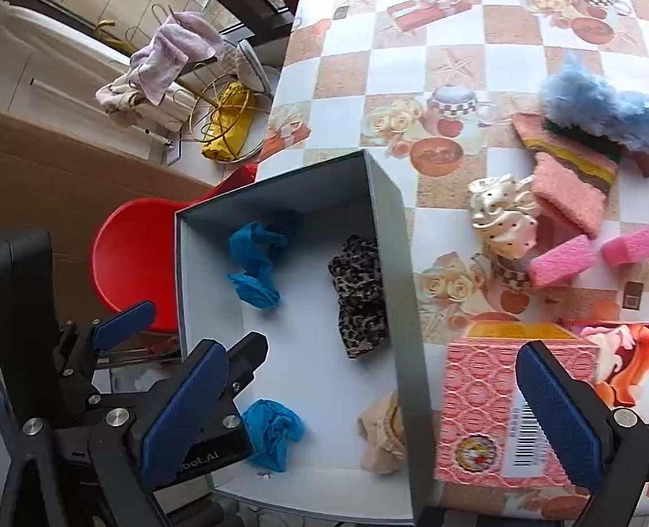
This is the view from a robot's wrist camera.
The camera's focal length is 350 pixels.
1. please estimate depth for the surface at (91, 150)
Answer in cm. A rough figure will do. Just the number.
69
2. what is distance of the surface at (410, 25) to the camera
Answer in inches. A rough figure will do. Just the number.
13
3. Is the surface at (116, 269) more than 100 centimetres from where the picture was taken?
No
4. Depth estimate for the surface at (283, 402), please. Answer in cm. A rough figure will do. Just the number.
36
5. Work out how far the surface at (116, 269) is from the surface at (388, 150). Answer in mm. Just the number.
617
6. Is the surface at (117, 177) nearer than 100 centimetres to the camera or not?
Yes
